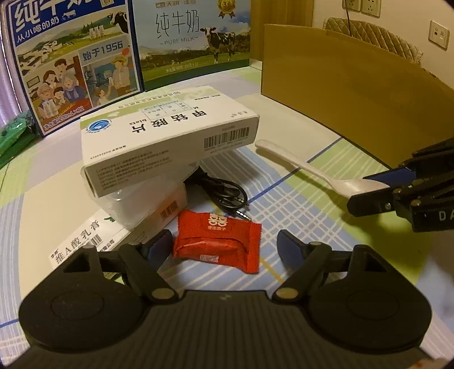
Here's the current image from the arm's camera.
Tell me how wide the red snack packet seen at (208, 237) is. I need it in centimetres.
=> Roughly 3.5 cm.
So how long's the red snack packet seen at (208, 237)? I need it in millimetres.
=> Roughly 61 mm.
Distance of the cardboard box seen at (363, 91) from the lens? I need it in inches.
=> Roughly 7.8 in.
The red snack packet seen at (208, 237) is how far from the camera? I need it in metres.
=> Roughly 0.143 m.
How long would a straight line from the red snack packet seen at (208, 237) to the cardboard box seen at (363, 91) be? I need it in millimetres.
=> Roughly 238 mm.
